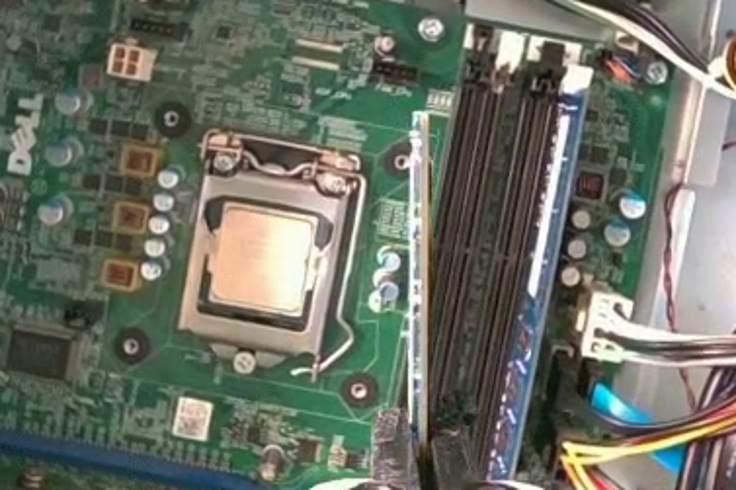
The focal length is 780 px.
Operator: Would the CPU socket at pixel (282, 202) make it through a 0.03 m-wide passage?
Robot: no
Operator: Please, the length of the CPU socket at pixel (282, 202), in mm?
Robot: 72 mm
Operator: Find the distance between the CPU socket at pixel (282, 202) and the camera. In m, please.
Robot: 0.246 m
